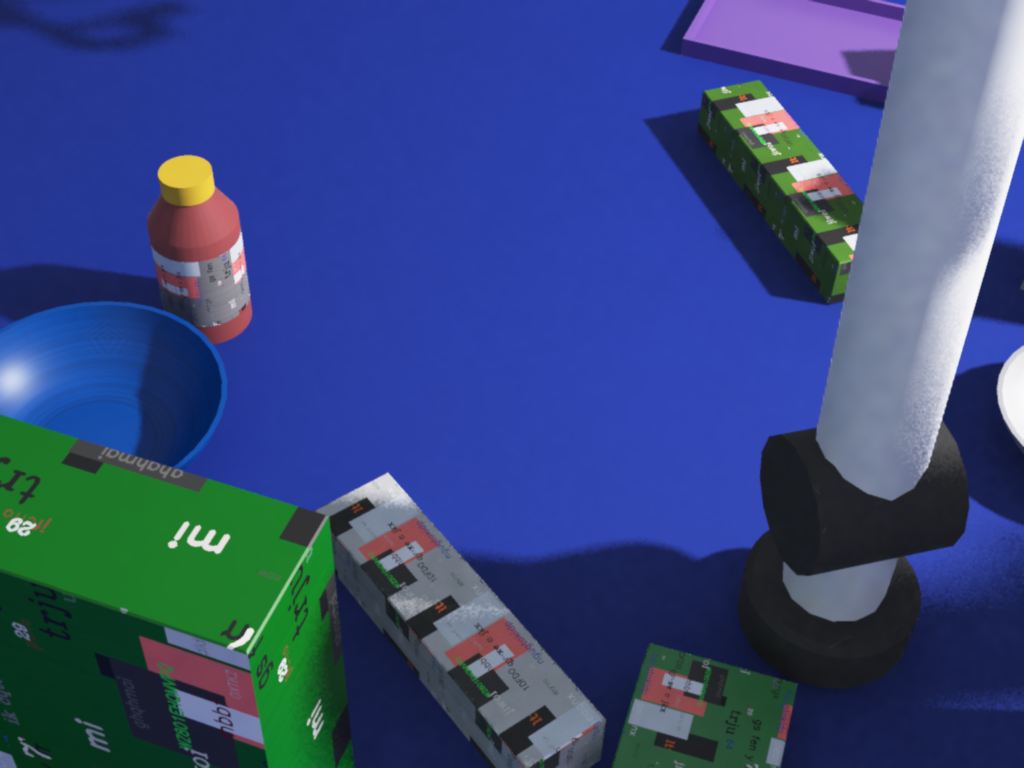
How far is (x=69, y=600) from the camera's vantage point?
1.604 ft

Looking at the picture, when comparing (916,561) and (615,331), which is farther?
(615,331)

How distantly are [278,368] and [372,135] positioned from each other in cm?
24.0

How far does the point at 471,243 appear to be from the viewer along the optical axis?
0.95 meters

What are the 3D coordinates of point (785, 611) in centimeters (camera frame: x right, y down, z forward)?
(13.4, 11.2, 71.2)

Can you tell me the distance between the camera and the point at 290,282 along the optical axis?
3.028 feet

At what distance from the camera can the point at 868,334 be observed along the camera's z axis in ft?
1.94

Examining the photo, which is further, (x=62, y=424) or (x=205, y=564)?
(x=62, y=424)

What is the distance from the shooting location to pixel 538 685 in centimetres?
67.5

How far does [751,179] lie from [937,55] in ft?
1.57

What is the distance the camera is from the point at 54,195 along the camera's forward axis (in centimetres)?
97.8

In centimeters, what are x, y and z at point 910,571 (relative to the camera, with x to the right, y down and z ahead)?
(20.1, 9.5, 73.1)

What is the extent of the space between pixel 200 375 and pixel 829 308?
393mm

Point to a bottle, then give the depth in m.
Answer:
(199,251), 0.829 m

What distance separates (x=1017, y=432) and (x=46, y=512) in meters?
0.53

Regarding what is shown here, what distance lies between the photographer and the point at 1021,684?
2.386ft

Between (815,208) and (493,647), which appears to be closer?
(493,647)

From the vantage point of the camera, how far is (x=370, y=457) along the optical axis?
82.1 cm
